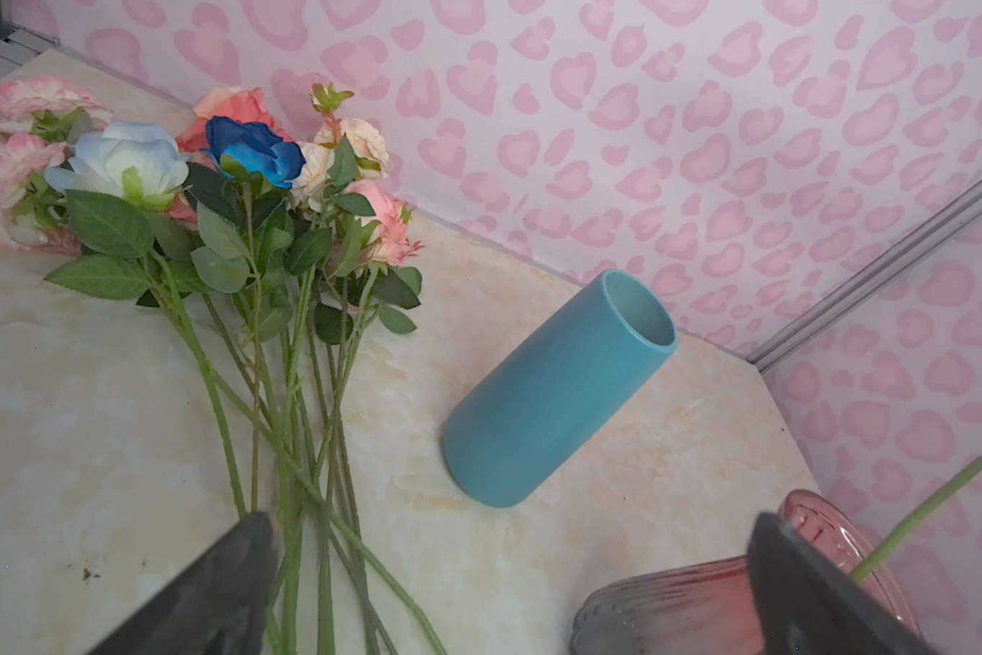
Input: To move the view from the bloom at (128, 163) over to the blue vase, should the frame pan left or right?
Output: right
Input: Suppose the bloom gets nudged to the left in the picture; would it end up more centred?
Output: no
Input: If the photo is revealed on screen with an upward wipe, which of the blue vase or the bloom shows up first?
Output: the blue vase
